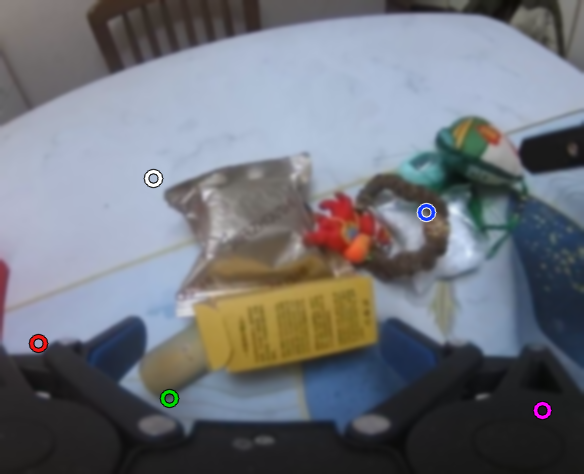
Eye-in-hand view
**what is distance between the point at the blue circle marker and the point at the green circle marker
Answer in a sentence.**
The point at the green circle marker lies at a distance from the point at the blue circle marker of about 16.4 cm.

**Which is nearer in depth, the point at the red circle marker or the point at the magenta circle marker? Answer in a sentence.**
Looking at the point at the red circle marker and the point at the magenta circle marker, the camera sits closer to the point at the magenta circle marker.

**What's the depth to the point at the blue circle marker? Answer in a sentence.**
Looking through the camera, the point at the blue circle marker is about 18.3 cm away.

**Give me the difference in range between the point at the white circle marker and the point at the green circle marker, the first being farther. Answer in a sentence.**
Relative to the camera, the point at the white circle marker is deeper than the point at the green circle marker by 9.6 cm.

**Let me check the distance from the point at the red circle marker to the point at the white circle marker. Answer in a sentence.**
Measured in 3D, the distance from the point at the red circle marker to the point at the white circle marker is 14.7 cm.

